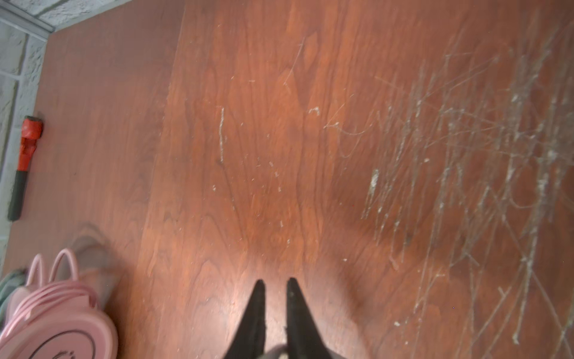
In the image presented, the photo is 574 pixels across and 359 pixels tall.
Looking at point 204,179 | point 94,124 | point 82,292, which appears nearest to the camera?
point 204,179

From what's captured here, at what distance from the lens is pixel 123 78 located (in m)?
0.31

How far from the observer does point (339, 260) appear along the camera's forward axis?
0.465 feet

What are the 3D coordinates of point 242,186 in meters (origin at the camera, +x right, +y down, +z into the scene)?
(-0.030, 0.010, 0.186)

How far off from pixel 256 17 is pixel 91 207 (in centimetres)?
34.7

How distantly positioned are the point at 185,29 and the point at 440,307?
0.34m

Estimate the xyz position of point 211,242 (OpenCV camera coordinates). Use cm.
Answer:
(-6.2, 6.1, 19.6)

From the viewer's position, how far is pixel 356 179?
0.14m

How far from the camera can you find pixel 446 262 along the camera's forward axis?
0.12 metres

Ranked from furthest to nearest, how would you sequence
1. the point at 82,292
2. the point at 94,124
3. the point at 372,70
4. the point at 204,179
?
the point at 94,124 → the point at 82,292 → the point at 204,179 → the point at 372,70

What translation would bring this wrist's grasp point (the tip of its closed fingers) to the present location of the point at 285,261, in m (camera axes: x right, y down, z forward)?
(0.010, 0.014, 0.065)

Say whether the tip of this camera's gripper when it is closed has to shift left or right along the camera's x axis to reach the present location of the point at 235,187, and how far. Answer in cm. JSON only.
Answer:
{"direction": "left", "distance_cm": 3.6}

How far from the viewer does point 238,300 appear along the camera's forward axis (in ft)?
0.58

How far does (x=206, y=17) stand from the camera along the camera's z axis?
0.764ft

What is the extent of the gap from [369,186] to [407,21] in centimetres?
10.8

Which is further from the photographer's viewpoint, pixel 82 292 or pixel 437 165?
pixel 82 292

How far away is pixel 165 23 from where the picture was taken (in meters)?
0.27

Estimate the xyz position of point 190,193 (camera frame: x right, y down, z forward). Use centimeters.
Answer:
(-9.0, 1.8, 21.6)

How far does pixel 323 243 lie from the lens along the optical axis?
0.485 ft

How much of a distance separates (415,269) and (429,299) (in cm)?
1.6

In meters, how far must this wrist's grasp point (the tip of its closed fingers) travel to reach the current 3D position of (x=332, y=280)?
0.07

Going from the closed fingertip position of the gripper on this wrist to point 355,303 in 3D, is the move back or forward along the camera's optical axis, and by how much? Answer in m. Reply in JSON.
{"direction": "forward", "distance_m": 0.040}

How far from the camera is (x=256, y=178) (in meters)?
0.18

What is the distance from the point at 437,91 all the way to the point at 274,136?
4.53 inches

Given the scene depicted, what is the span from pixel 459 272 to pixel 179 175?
245mm

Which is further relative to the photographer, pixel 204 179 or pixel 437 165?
pixel 204 179

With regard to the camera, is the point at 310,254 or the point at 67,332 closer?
the point at 310,254
